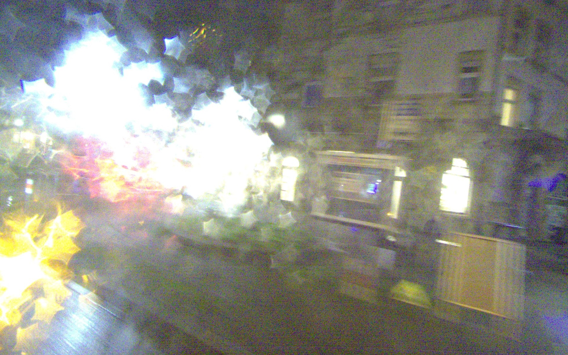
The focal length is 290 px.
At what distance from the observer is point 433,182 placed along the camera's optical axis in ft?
40.7

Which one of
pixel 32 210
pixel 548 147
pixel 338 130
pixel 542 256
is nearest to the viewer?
pixel 32 210

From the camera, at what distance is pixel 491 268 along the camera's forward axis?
361 centimetres

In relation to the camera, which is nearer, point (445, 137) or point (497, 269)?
point (497, 269)

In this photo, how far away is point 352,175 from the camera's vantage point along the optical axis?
468cm

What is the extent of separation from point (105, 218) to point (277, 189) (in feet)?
32.4

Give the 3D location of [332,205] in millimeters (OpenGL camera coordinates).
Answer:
(767, -320, -4793)

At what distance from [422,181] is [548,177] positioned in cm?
975

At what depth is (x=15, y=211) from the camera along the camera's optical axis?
6.32 metres

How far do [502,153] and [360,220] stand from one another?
548 inches

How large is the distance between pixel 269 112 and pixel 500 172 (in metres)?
13.8

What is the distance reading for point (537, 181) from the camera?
1616 cm

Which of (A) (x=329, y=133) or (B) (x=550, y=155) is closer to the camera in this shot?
(A) (x=329, y=133)

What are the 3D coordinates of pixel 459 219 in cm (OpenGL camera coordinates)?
(788, -150, -1320)

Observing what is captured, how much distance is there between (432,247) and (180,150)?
35.3 ft

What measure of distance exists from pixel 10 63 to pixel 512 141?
1107 inches

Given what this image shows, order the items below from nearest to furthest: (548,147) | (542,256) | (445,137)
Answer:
(542,256)
(445,137)
(548,147)

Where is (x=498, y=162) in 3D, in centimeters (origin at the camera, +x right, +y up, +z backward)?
(1051, 107, -1436)

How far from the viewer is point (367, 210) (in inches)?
177

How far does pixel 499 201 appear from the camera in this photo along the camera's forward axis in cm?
1494

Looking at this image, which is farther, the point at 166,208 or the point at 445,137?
the point at 445,137

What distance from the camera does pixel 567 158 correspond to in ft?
56.1

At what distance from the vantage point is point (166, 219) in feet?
26.2
